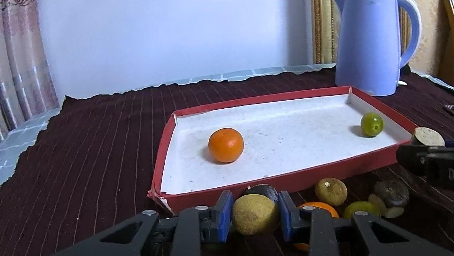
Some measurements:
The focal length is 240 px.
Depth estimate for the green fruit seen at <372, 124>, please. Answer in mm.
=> 301mm
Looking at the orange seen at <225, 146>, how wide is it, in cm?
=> 4cm
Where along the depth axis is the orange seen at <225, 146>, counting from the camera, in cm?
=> 27cm
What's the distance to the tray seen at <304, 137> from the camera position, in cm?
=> 33cm
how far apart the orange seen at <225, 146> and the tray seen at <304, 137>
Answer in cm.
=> 11cm
